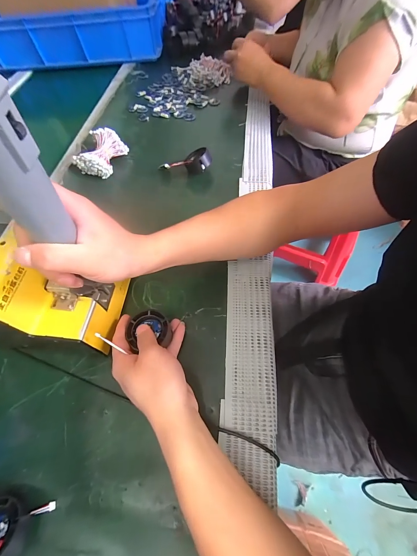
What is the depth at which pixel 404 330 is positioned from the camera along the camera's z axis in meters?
0.406

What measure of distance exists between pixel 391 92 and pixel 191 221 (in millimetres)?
609

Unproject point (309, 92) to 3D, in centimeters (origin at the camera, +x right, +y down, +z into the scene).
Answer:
(20.5, -37.6, 50.2)

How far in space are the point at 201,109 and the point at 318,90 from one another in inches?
11.20

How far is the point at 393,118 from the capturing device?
0.615m

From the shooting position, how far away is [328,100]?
0.492m

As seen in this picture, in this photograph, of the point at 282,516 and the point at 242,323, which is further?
the point at 282,516

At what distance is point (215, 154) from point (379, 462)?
619mm

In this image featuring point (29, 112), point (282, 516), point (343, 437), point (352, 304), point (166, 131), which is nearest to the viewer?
point (343, 437)

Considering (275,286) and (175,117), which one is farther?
(175,117)

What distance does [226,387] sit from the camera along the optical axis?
0.294 meters

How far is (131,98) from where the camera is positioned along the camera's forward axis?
66.4 centimetres

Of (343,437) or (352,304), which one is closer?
(343,437)

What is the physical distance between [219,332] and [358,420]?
0.904 ft

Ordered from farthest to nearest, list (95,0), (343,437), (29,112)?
(29,112), (95,0), (343,437)

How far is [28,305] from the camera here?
0.260 meters

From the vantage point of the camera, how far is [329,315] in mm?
471

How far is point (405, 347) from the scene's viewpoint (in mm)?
395

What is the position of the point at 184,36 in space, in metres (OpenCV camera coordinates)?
(-0.076, -0.755, 0.773)

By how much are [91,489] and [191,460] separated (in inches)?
5.51

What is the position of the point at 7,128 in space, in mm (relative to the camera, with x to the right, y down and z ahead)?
(-99, -74, 122)

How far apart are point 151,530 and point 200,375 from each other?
146 millimetres

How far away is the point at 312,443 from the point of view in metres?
0.406
